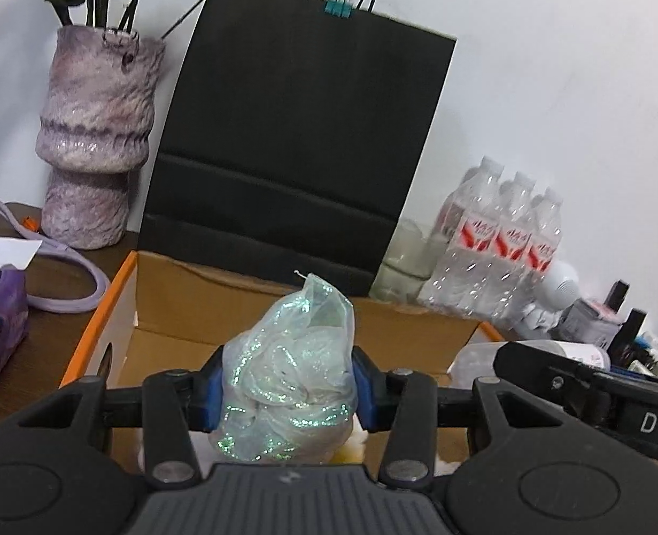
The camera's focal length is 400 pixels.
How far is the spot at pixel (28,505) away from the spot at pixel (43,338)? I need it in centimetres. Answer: 27.1
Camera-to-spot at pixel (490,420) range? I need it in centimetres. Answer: 7.8
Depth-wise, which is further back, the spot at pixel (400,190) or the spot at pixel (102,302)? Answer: spot at pixel (400,190)
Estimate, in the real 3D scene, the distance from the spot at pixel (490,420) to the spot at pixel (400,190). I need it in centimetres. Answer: 33.4
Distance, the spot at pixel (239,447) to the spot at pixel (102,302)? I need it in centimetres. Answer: 13.9
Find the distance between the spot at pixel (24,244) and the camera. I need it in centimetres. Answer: 20.8
